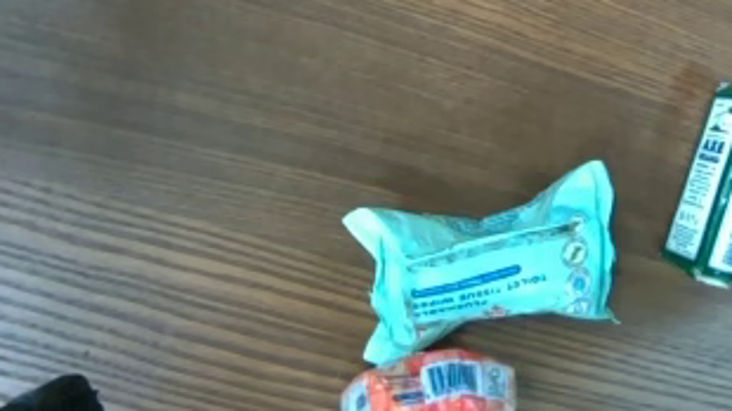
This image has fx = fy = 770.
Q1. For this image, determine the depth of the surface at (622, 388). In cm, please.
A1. 40.0 centimetres

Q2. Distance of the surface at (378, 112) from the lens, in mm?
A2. 357 millimetres

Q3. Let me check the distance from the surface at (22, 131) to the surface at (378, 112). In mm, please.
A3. 148 millimetres

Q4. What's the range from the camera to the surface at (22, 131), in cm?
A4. 34.2 centimetres

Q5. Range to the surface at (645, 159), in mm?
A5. 377 millimetres

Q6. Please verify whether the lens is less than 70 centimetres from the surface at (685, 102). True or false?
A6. true

